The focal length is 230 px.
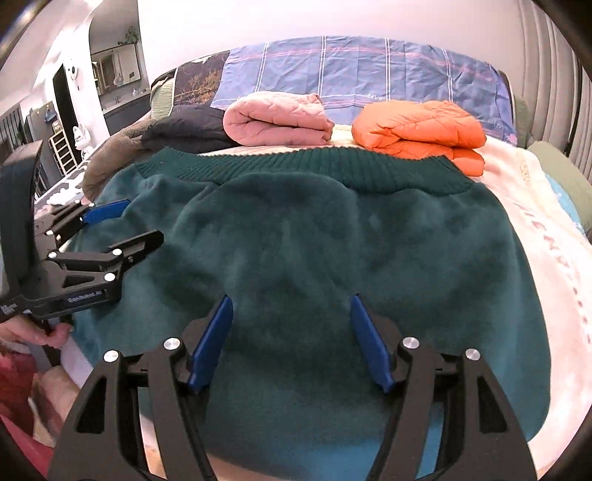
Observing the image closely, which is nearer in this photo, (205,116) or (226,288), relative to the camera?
(226,288)

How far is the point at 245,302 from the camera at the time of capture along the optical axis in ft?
0.388

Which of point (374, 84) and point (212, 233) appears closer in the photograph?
point (212, 233)

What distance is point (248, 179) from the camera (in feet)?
0.552

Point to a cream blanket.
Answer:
(548, 237)

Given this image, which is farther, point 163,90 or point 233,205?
point 163,90

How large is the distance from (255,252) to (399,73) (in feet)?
3.683

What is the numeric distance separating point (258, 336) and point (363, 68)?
3.806 feet

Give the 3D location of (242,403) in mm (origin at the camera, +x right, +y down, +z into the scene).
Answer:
(-22, 68, 78)

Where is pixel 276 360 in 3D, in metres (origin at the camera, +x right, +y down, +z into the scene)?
(-0.008, 0.053, 0.095)

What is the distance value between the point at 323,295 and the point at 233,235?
0.075 metres

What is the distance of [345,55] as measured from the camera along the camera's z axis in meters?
0.802

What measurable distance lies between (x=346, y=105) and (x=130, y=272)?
1010mm

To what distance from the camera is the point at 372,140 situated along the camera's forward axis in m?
0.322

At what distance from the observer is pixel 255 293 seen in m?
0.121

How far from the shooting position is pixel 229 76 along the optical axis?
96.5 cm

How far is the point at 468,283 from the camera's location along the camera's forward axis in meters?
0.105

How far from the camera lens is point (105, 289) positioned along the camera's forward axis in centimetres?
11.2
